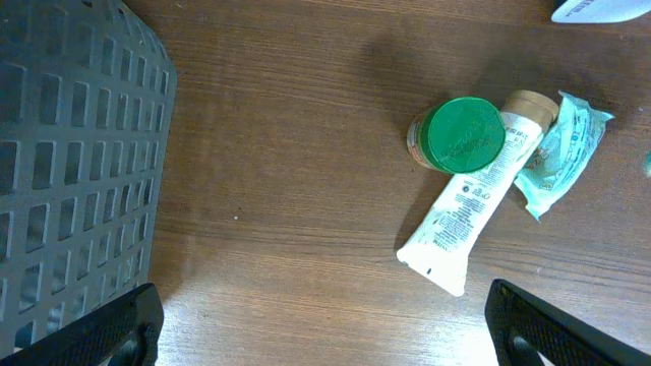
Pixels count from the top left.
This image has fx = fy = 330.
Find out if the point at (105, 327) is farther than 4.4cm from the camera
a: No b: Yes
Answer:
b
How far into the scene is the point at (287, 287), counting from the camera?
a: 38.1cm b: 64.0cm
Answer:
a
Find the distance between the point at (52, 87) and the point at (202, 114).
a: 46.7cm b: 18.9cm c: 73.4cm d: 29.7cm
Answer:
b
Which is closer to where the photo was taken from, the point at (581, 328) or the point at (508, 117)?
a: the point at (508, 117) b: the point at (581, 328)
Answer:
b
Of the point at (202, 114) and the point at (52, 87), which has the smaller depth?
a: the point at (52, 87) b: the point at (202, 114)
Answer:
a
How much distance separates the camera from the point at (354, 48)?
a: 163.6cm b: 75.9cm c: 16.4cm d: 35.2cm
Answer:
d
Say how far the point at (581, 328) is from the point at (287, 287).
a: 65.6cm b: 34.0cm
Answer:
b
